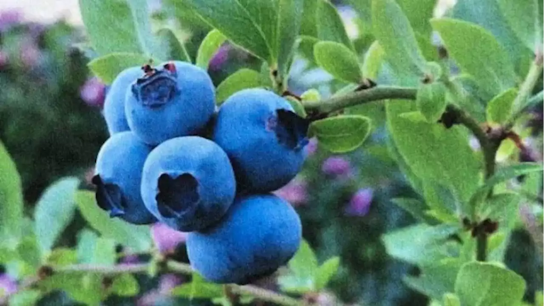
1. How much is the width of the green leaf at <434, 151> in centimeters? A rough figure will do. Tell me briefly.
Somewhere near 1 cm.
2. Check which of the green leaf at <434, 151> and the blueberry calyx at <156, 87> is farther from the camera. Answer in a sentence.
The farther one is the green leaf.
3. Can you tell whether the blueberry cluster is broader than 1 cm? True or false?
True.
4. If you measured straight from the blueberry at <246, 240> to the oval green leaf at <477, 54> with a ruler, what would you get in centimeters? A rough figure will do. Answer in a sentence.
My estimate is 5 cm.
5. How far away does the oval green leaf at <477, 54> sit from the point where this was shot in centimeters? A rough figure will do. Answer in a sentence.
I'd say 19 cm.
